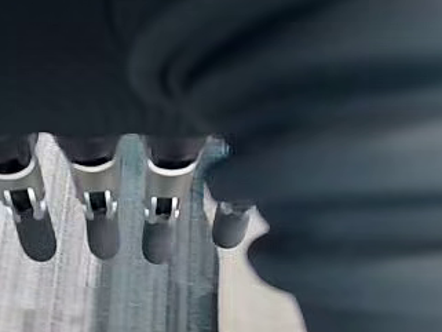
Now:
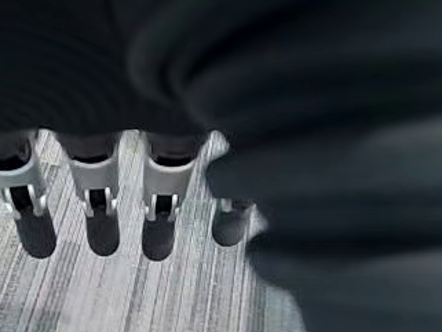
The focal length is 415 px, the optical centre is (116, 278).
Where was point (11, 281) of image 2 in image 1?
out of view
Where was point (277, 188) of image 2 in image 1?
on the gripper
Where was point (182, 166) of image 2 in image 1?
on the gripper
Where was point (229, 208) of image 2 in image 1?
on the gripper
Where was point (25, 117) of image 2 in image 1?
on the gripper
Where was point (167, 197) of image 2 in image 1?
on the gripper
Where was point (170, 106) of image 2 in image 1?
on the gripper
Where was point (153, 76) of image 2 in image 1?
on the gripper
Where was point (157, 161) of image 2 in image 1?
on the gripper
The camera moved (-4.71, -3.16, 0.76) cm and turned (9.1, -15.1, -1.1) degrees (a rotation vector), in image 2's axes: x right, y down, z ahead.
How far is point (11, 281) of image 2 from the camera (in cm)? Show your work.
Same point in image 1: out of view, so can't triangulate
Depth ~ 59.5 cm
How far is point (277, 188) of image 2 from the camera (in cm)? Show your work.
Same point in image 1: it moves with the camera, so can't triangulate
Depth ~ 6.3 cm
